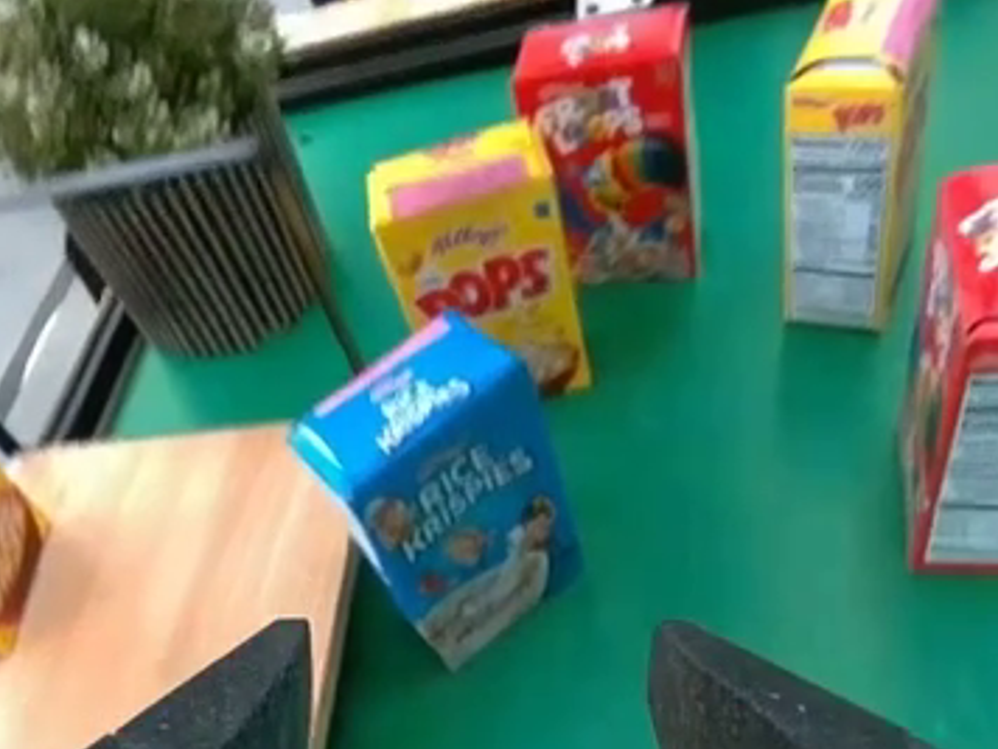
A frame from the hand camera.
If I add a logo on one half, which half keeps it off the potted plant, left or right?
Right.
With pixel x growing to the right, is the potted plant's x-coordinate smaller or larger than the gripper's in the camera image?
Smaller.
